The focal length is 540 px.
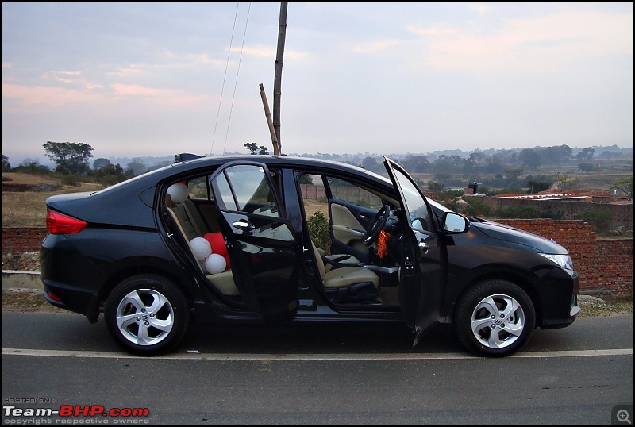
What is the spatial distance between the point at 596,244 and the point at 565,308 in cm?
516

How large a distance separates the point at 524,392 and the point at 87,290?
142 inches

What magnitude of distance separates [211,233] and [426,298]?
2.24 meters

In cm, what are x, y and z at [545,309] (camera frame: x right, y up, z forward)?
(200, -85, 478)

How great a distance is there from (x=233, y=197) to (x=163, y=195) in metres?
0.67

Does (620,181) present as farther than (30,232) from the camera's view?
Yes

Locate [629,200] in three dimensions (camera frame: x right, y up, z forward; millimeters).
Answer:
(6797, 285, 11852)

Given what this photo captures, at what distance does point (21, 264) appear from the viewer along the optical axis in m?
8.11

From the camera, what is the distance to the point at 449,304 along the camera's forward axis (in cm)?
469

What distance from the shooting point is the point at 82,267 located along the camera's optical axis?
15.1ft

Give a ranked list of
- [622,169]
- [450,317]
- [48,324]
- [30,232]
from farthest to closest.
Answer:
[622,169]
[30,232]
[48,324]
[450,317]

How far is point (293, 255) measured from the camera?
4484 millimetres

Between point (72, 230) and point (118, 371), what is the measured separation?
1250 mm

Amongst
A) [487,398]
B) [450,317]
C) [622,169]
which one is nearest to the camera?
[487,398]

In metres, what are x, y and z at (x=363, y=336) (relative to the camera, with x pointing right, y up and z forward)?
(0.46, -1.21, 5.36)

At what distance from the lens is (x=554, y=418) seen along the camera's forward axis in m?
3.68

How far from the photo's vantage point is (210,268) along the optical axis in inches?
194

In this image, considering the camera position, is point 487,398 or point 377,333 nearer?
point 487,398

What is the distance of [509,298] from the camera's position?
15.4 feet

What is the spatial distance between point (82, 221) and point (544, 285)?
4.03m

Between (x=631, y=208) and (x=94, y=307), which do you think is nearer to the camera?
(x=94, y=307)

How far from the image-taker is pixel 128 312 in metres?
4.62

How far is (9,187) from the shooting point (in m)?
16.9
